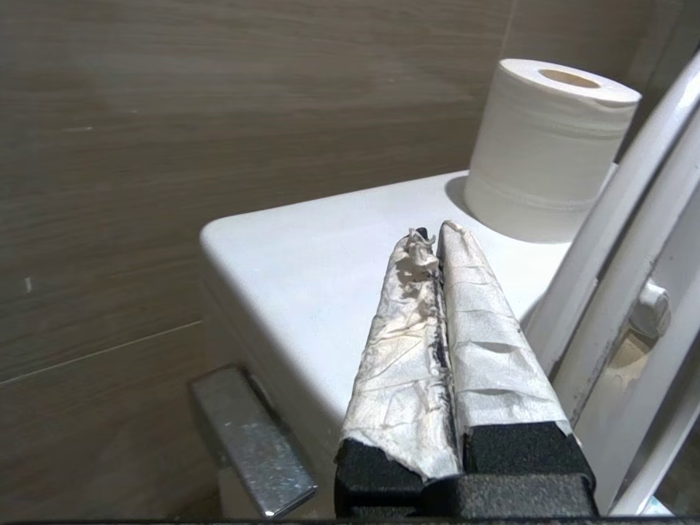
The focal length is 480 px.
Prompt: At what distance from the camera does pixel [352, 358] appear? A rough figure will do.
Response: 9 inches

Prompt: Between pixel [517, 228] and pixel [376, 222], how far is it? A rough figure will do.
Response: 4 inches

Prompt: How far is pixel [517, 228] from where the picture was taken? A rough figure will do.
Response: 12 inches

